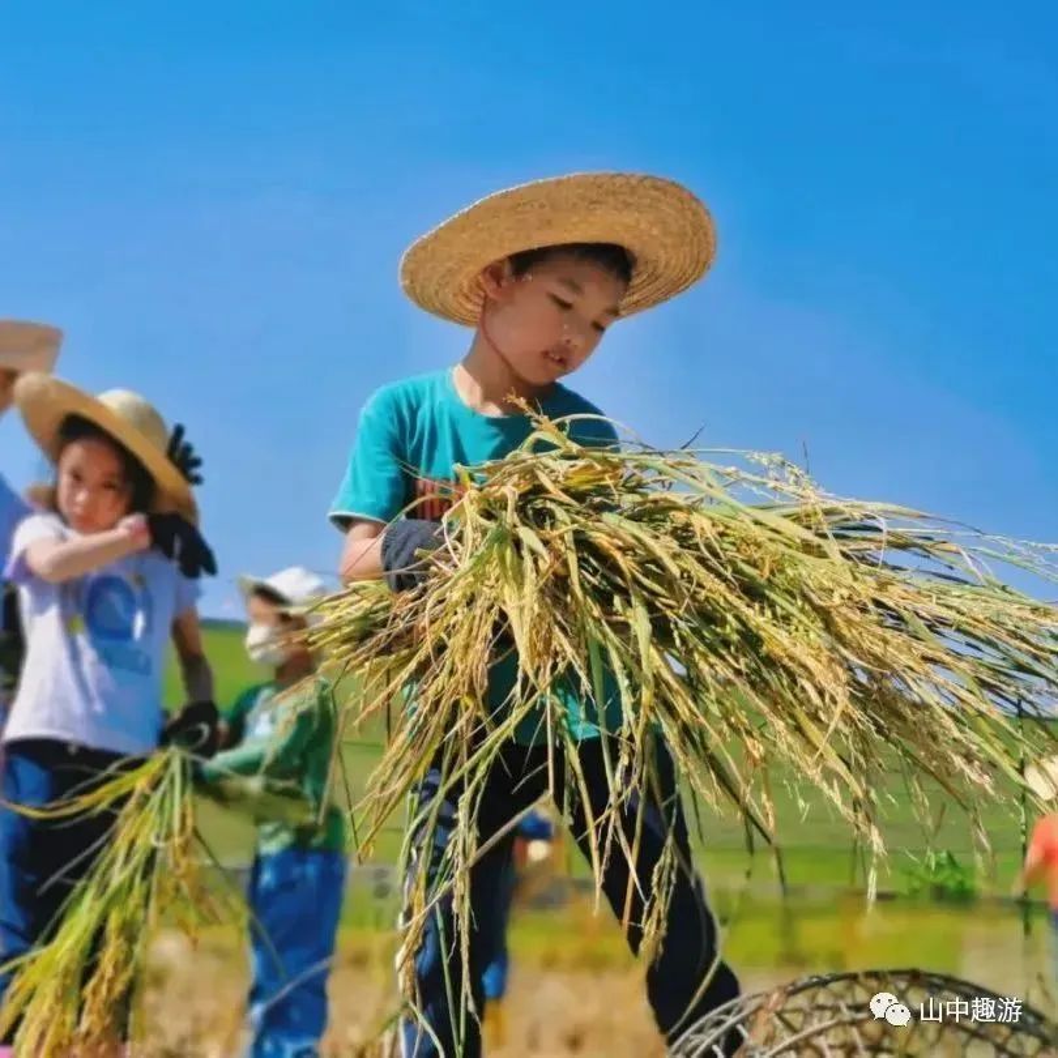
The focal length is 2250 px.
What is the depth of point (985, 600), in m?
2.63
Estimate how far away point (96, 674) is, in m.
4.50
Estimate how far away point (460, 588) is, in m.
2.55
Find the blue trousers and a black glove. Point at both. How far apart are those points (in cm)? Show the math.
Blue trousers: pixel (503, 802), depth ≈ 288.1 cm
Black glove: pixel (408, 551), depth ≈ 271.3 cm
Gap across the image ≈ 34.3 cm
Depth gap = 288.1 - 271.3 = 16.8 cm
Total distance = sqrt(gap across the image^2 + depth gap^2) = sqrt(34.3^2 + 16.8^2) = 38.2 cm
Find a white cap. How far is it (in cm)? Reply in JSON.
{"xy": [286, 585], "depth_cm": 473.8}
